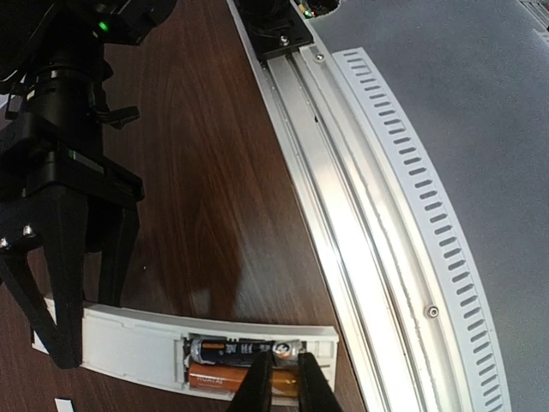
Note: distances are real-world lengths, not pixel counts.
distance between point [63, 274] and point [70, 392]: 26.0 cm
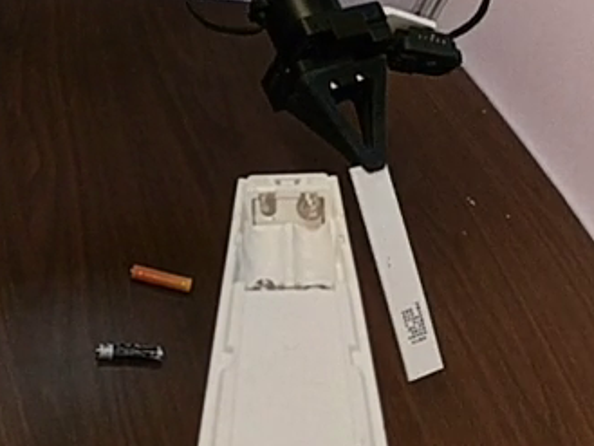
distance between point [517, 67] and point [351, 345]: 80.8 cm
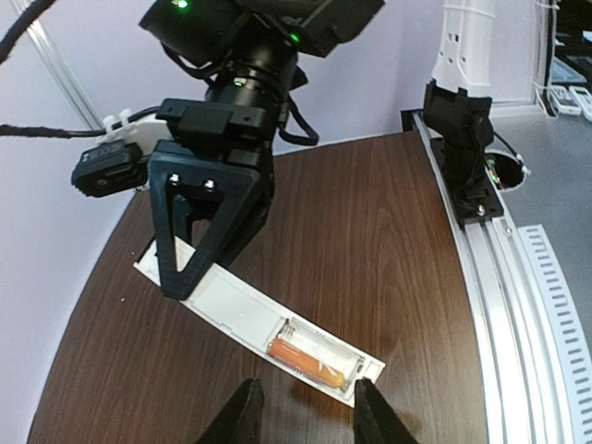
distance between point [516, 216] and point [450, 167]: 11.8 cm
